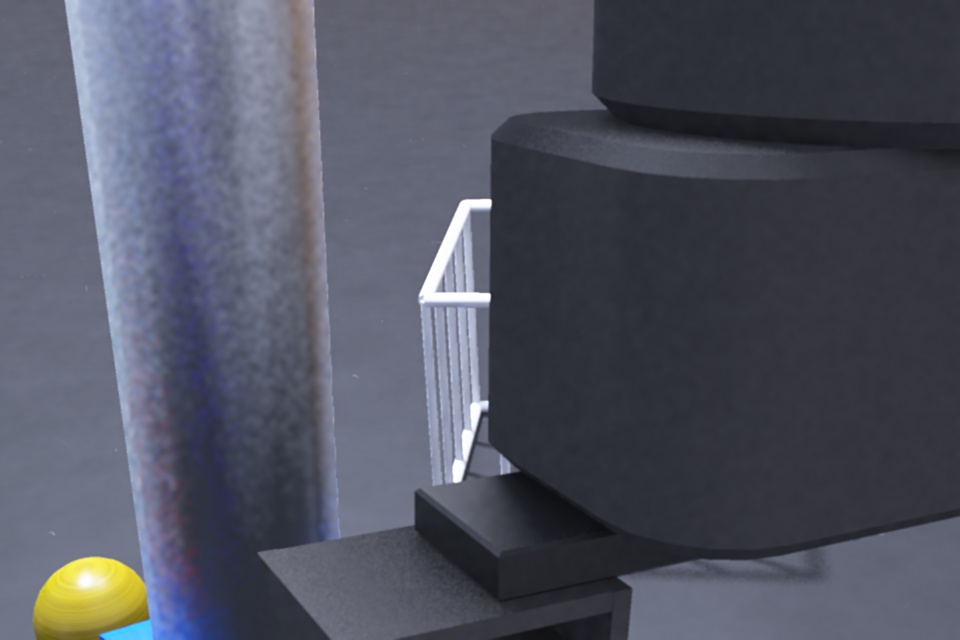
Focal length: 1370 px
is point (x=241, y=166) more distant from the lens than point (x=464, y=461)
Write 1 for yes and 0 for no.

0

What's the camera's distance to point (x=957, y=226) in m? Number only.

0.146

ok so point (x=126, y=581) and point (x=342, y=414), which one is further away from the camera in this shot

point (x=342, y=414)

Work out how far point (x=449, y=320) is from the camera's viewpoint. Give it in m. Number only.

0.958

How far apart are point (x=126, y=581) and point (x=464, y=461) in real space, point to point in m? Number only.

0.292

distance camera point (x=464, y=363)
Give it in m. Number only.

1.022

